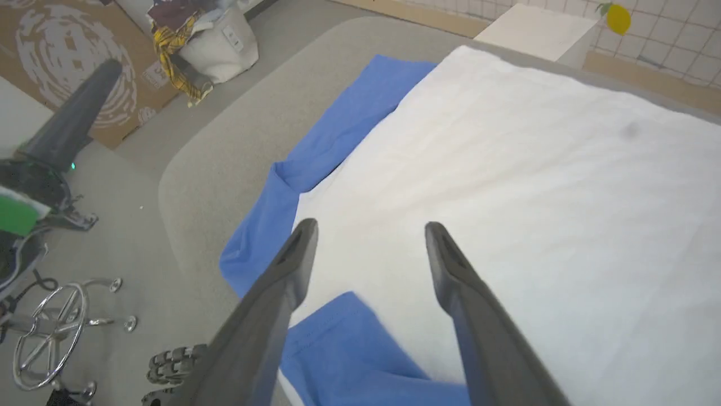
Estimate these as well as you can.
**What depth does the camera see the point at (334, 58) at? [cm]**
45.2 centimeters.

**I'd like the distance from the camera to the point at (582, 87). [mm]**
269 millimeters.

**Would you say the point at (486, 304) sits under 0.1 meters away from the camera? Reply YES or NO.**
YES.

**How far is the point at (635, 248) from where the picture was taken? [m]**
0.180 meters.

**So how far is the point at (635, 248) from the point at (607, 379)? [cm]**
8.7 centimeters.

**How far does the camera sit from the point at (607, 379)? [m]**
0.152 meters.

